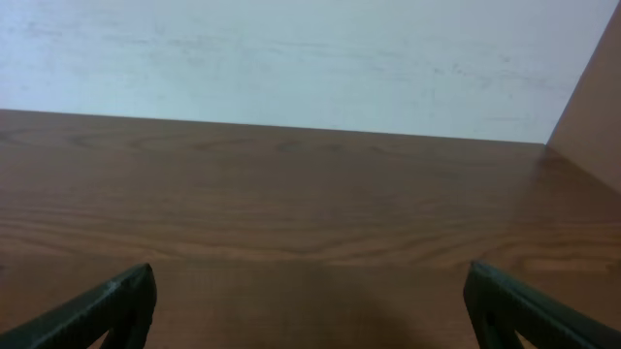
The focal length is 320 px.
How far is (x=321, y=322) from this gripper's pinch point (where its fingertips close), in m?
0.19

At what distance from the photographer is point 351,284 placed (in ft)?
0.99

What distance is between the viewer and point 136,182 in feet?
1.34

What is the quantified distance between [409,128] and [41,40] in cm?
65.3

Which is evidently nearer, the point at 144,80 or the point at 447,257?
the point at 447,257

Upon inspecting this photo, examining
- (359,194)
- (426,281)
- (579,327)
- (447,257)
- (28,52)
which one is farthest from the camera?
(28,52)

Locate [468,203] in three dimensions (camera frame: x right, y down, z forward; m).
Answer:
(0.225, 0.042, 0.439)

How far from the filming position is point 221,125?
58.3cm

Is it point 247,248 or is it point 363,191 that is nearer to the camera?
point 247,248

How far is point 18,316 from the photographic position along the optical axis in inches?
9.65

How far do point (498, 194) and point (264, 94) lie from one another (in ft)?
1.34

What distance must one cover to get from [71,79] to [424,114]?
2.081 feet

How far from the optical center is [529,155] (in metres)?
0.59

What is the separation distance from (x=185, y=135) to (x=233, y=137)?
0.262 ft

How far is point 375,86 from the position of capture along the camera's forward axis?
0.56 m

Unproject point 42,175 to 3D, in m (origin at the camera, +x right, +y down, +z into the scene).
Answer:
(-0.344, 0.004, 0.403)

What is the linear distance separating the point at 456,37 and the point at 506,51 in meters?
0.10

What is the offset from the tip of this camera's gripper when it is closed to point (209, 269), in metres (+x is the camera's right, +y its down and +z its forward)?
(-0.094, 0.058, 0.206)

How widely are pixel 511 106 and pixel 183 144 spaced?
0.59 m

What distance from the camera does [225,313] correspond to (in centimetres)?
26.4

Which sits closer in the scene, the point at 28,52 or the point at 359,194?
the point at 359,194

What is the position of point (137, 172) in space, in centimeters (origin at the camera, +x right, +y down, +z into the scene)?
(-23.3, -0.2, 42.9)

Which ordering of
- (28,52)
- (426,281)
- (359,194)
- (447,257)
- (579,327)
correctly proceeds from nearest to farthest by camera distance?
1. (579,327)
2. (426,281)
3. (447,257)
4. (359,194)
5. (28,52)

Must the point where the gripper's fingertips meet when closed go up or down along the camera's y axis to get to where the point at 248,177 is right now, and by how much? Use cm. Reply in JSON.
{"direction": "up", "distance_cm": 2.8}

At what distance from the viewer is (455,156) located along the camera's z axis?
1.833ft

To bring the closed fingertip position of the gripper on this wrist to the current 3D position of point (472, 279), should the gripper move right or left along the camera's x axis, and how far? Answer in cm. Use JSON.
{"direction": "right", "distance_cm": 4.8}

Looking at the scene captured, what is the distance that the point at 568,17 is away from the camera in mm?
511
